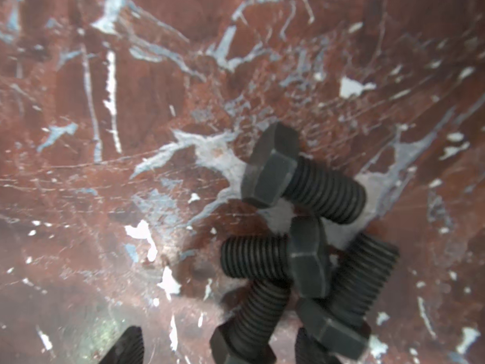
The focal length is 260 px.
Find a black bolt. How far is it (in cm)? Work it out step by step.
Pixel: (289, 257)
Edges: (220, 257), (328, 257)
Size in pixels = 328 − 220 = 108 px
Real size ≈ 3.4 cm
Distance = focal length × real size ÷ size in pixels = 260 × 3.4 ÷ 108 = 8.2 cm
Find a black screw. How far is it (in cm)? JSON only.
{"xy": [242, 351], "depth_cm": 9.0}
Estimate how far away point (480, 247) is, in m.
0.082
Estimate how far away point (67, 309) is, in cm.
12.8
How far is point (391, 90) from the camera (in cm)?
7.6
